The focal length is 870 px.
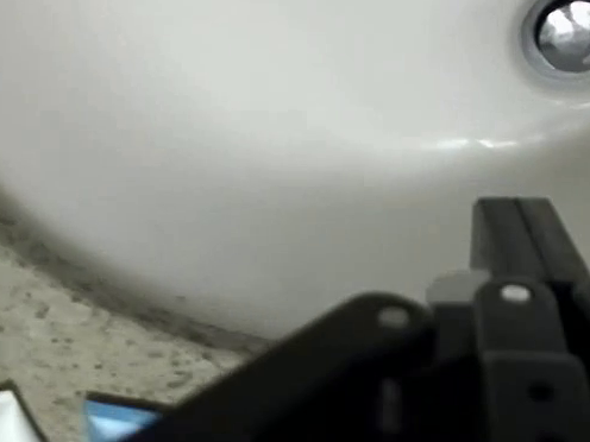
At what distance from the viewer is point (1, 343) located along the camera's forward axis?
369 millimetres

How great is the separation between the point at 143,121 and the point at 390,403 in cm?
25.5

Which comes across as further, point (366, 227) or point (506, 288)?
point (366, 227)

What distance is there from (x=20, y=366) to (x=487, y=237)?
0.28 metres

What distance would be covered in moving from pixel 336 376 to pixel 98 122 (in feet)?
0.85

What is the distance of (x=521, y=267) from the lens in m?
0.14

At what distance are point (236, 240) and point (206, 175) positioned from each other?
30mm

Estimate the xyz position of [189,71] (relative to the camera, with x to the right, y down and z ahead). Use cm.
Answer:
(-4.3, -6.1, 35.7)

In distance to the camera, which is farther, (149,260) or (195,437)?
(149,260)

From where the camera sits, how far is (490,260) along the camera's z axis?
145mm

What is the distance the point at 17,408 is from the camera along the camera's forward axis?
385 millimetres

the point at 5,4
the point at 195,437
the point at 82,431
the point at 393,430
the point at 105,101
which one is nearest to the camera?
the point at 195,437

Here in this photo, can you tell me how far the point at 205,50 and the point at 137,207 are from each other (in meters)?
0.07

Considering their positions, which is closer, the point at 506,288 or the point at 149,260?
the point at 506,288

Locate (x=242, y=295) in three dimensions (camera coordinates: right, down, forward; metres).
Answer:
(-0.021, 0.030, 0.366)

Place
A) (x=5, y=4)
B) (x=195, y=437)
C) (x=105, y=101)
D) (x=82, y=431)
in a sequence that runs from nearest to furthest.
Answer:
(x=195, y=437)
(x=5, y=4)
(x=105, y=101)
(x=82, y=431)

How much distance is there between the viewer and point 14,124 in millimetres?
335

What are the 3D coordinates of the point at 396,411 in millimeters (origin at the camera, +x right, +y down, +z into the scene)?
(14, 26, 123)

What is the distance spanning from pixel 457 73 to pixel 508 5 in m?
0.04

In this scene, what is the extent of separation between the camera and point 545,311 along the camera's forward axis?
0.402ft

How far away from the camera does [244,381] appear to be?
0.11 metres

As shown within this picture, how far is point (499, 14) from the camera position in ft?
1.19

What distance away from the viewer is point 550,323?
0.390 feet
